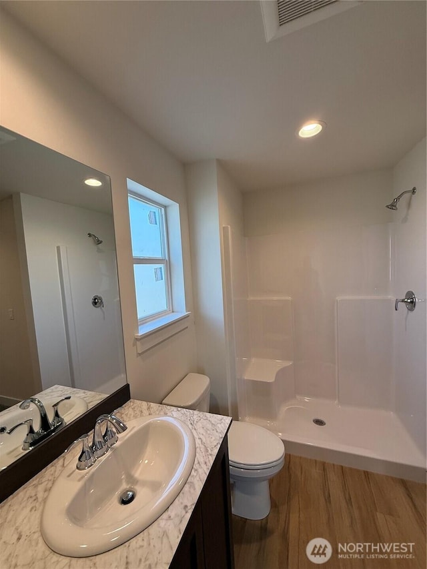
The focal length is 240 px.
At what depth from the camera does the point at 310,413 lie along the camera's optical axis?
2.33 meters

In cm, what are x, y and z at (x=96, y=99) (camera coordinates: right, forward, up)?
(-53, 107, 85)

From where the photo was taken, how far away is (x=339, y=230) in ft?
7.54

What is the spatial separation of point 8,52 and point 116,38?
0.35 meters

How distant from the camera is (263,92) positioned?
1.11 m

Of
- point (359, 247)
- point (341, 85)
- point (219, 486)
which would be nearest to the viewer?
point (219, 486)

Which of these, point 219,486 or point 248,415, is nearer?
point 219,486

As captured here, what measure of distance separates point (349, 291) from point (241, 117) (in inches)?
72.5

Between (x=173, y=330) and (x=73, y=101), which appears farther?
(x=173, y=330)

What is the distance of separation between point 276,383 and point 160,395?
1281mm

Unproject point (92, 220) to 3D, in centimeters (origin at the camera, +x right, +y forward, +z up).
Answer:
(-55, 106, 29)

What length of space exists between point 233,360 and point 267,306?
82 centimetres

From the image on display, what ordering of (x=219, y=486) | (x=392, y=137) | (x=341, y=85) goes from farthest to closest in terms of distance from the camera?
(x=392, y=137)
(x=341, y=85)
(x=219, y=486)

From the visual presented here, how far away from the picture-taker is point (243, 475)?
133 centimetres

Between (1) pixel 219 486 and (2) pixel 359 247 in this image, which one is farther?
(2) pixel 359 247

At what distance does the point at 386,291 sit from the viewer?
7.21 ft

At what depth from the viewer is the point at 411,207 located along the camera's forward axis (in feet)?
5.92

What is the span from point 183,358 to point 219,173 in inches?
56.1

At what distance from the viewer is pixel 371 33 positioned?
2.79 ft

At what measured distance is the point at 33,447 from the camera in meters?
0.78

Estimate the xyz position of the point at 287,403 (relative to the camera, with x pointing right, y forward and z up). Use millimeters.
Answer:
(767, 2447, -1243)

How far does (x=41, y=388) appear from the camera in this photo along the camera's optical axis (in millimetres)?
863

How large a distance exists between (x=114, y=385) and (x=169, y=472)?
478 millimetres
